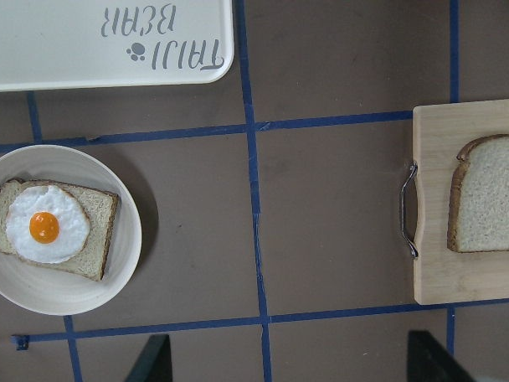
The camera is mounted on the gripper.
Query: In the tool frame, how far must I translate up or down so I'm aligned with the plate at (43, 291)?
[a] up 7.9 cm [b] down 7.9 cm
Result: [b]
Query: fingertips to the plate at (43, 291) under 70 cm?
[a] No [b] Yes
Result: [b]
